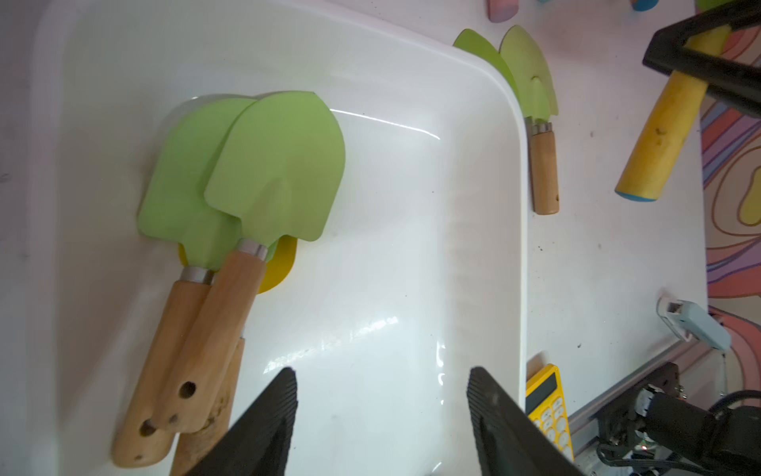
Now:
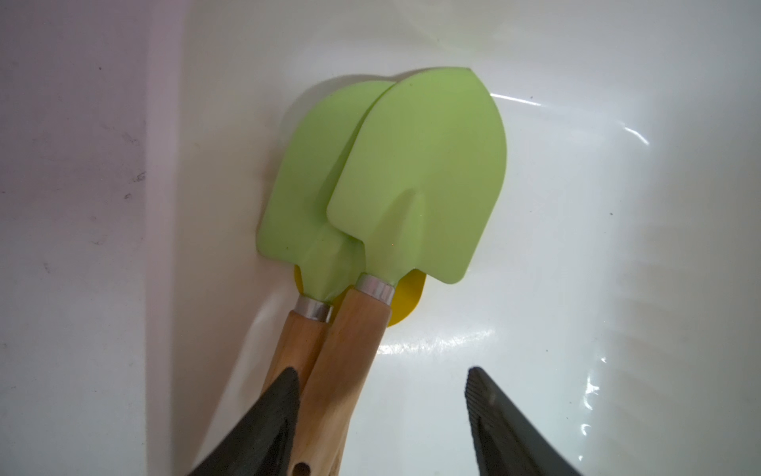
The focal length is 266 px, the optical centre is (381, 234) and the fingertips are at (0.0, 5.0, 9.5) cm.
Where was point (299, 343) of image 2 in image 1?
[185, 302]
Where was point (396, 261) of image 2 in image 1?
[269, 229]
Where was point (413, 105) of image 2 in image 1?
[272, 117]
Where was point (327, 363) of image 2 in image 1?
[208, 307]
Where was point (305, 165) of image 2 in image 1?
[182, 160]
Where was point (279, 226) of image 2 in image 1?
[160, 210]
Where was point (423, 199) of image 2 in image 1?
[288, 185]
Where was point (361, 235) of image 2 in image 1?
[237, 212]
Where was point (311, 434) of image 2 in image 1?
[195, 359]
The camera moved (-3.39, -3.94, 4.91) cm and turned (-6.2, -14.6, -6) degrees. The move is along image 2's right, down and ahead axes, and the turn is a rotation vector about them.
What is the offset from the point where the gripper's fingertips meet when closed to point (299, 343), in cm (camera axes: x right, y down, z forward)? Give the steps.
Same point in image 1: (185, 302)
Lens distortion: small
Corrected for the turn = (185, 302) rotated by (6.2, 14.6, 6) degrees = (273, 251)
Parallax in y = 251 - 343 = -92 px
Pixels from centre = 251 - 234 = 17 px
Depth = (focal length * move down - pixels from centre * move ahead) / parallax = (266 * (-3.94) - 17 * 4.91) / (-92) = (-1048.04 - 83.47) / (-92) = -1131.51 / (-92) = 12.3 cm
Right of the camera ~ -3.8 cm
Down from the camera ~ 4.7 cm
From the fingertips = (right, down, depth) - fingertips = (-3.8, 4.7, 12.3) - (0.0, 5.0, 9.5) = (-3.8, -0.3, 2.8) cm
Is that point where the fingertips would close? no
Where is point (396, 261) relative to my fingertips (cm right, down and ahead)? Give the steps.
Same point in image 1: (269, 229)
Lens distortion: small
Corrected for the turn = (269, 229) rotated by (6.2, 14.6, 6) degrees = (344, 194)
Parallax in y = 194 - 261 = -67 px
Pixels from centre = 194 - 234 = -40 px
Depth = (focal length * move down - pixels from centre * move ahead) / parallax = (266 * (-3.94) - (-40) * 4.91) / (-67) = (-1048.04 - (-196.4)) / (-67) = -851.64 / (-67) = 12.7 cm
Right of the camera = (x - centre x) * depth / focal length = (396 - 381) * 12.7 / 266 = 0.7 cm
Down from the camera = (y - centre y) * depth / focal length = (261 - 234) * 12.7 / 266 = 1.3 cm
From the fingertips = (right, down, depth) - fingertips = (0.7, 1.3, 12.7) - (0.0, 5.0, 9.5) = (0.7, -3.7, 3.2) cm
Is that point where the fingertips would close? no
